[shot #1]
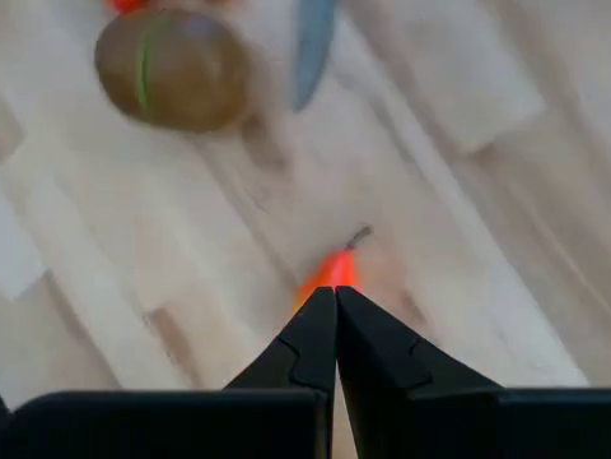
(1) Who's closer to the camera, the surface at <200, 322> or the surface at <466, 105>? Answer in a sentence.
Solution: Comparing how far the surface at <200, 322> and the surface at <466, 105> are from the camera, the nearer is the surface at <466, 105>.
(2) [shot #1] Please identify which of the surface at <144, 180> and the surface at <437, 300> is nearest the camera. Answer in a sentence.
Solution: Between the surface at <144, 180> and the surface at <437, 300>, the one more in the foreground is the surface at <437, 300>.
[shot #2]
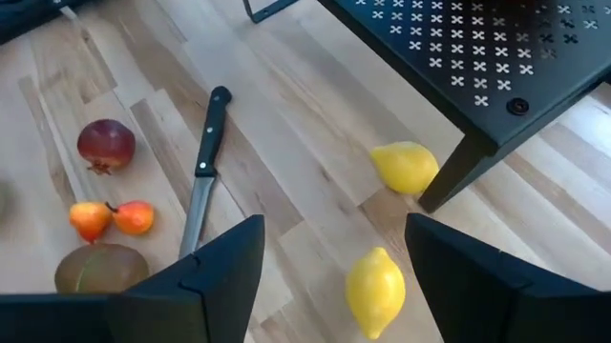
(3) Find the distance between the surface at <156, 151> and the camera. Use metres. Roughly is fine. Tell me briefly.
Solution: The camera depth at the surface at <156, 151> is 0.33 m.
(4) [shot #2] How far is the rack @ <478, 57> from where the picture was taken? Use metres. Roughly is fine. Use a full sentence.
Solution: The distance between the camera and the rack @ <478, 57> comes out to 0.17 m.
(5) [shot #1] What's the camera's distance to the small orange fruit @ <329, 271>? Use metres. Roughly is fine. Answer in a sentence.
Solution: The range from the camera to the small orange fruit @ <329, 271> is 0.20 m.
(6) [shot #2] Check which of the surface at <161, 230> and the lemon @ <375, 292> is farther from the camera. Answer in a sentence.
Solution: Between the lemon @ <375, 292> and the surface at <161, 230>, the one that lies farther from the camera is the surface at <161, 230>.
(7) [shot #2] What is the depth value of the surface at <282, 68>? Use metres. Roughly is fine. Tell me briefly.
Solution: The surface at <282, 68> is at a depth of 0.35 m.
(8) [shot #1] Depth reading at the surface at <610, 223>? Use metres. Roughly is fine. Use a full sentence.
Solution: The distance between the camera and the surface at <610, 223> comes out to 0.17 m.
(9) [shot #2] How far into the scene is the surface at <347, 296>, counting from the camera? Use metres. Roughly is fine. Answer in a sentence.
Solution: In camera coordinates, the surface at <347, 296> has a depth of 0.23 m.
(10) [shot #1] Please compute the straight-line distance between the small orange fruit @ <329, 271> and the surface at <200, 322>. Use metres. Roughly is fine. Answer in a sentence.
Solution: The straight-line distance between the small orange fruit @ <329, 271> and the surface at <200, 322> is 0.08 m.
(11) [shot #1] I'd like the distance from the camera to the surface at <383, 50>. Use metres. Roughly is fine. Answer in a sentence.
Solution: The camera sees the surface at <383, 50> at a depth of 0.18 m.
